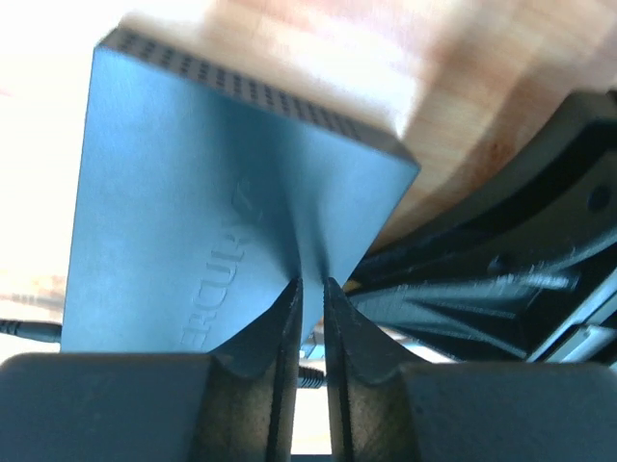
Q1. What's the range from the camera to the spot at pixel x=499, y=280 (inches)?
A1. 4.6

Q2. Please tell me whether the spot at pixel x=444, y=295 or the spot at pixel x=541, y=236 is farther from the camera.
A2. spot at pixel x=444, y=295

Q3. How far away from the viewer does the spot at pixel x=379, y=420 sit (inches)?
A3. 1.7

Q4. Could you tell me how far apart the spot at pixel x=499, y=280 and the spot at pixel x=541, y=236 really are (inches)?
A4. 0.7

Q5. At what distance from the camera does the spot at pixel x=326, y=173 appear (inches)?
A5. 4.8

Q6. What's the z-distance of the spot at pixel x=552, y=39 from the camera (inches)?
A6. 5.1

